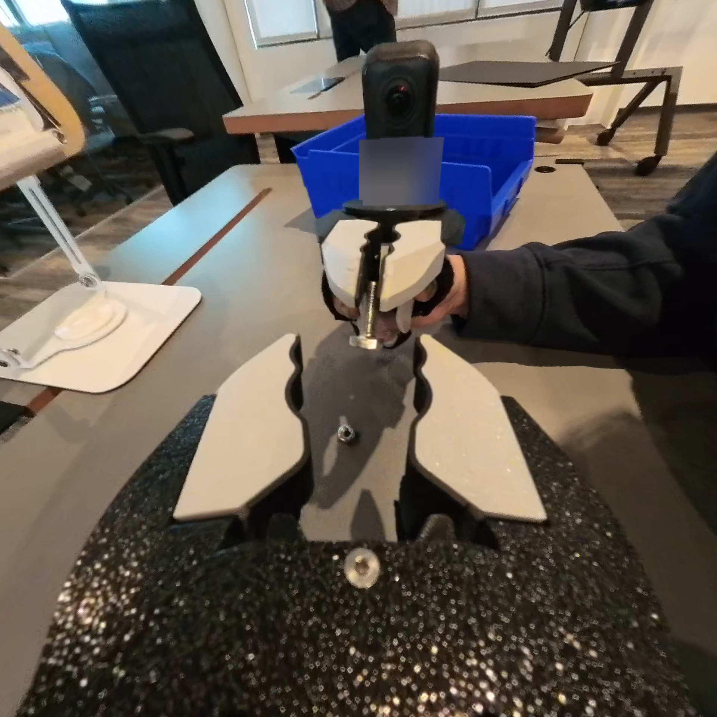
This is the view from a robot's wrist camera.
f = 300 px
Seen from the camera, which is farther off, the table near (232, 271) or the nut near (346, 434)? table
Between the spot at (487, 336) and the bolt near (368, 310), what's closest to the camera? bolt near (368, 310)
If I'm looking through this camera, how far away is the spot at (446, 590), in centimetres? 4.7
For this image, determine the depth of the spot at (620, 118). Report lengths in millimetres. 2384
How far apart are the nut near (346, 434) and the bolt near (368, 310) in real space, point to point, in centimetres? 13.7
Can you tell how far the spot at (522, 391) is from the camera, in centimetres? 25.4
